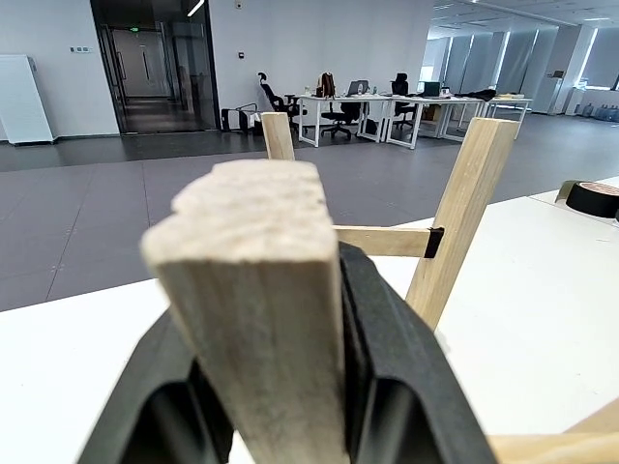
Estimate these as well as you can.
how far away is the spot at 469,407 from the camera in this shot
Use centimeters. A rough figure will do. about 5 centimeters
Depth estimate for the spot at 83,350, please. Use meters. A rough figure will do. about 0.29 meters
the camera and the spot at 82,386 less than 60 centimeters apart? yes
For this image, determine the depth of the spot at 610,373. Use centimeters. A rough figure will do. about 28 centimeters
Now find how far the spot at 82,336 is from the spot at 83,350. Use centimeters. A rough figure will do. about 2 centimeters
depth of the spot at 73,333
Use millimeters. about 304 millimeters
